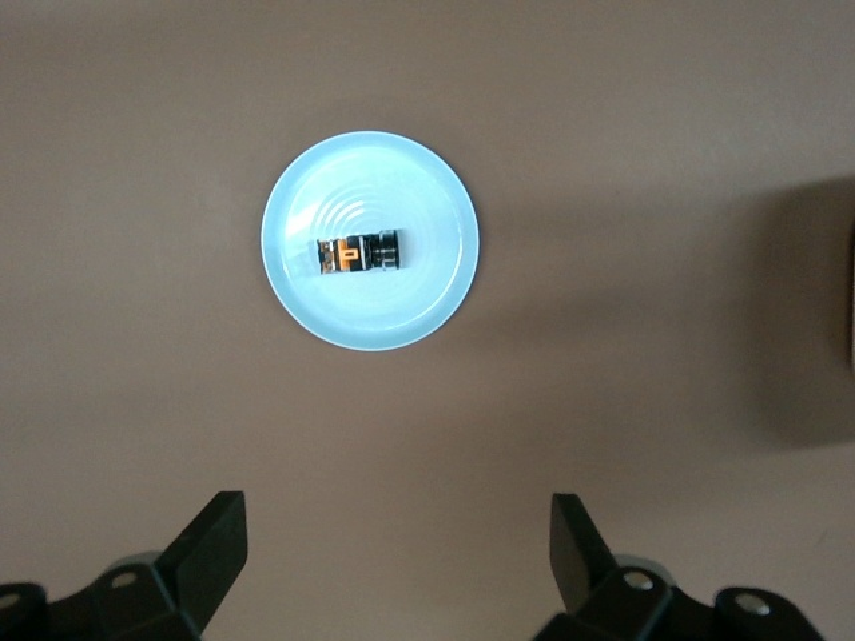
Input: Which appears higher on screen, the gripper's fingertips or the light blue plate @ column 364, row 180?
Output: the light blue plate @ column 364, row 180
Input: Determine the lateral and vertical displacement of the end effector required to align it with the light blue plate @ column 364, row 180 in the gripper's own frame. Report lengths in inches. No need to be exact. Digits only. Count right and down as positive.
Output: (-2, -6)
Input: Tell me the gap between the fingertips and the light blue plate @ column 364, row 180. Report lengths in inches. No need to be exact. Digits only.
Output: 13
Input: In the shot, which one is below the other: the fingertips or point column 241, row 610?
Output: point column 241, row 610
